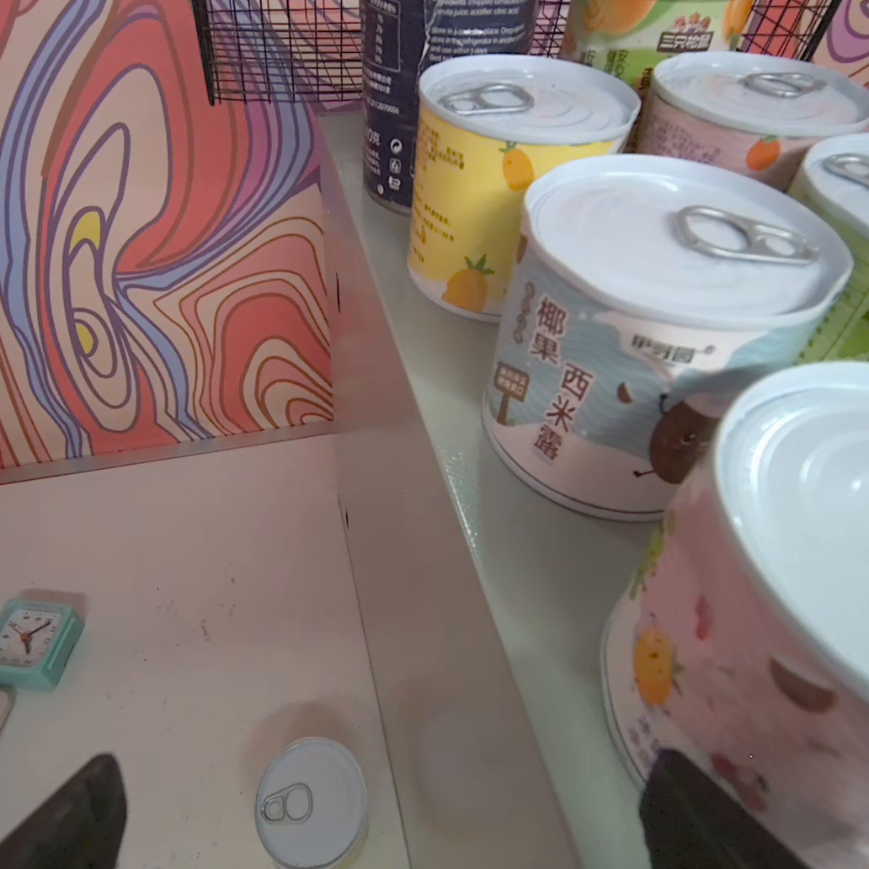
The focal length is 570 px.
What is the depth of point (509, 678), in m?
0.135
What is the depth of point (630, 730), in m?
0.114
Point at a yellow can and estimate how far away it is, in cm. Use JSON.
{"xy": [514, 113], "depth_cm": 18.7}
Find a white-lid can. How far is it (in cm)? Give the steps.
Position in the image: (312, 786)
Endpoints: (255, 811), (367, 811)
Apparent size = 367 - 255 = 112 px
Real size: about 7.3 cm
Distance = focal length * real size / apparent size = 570 * 7.3 / 112 = 37.2 cm
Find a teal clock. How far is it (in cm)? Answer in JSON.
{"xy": [32, 639], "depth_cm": 47.7}
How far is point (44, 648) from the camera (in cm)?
47.1
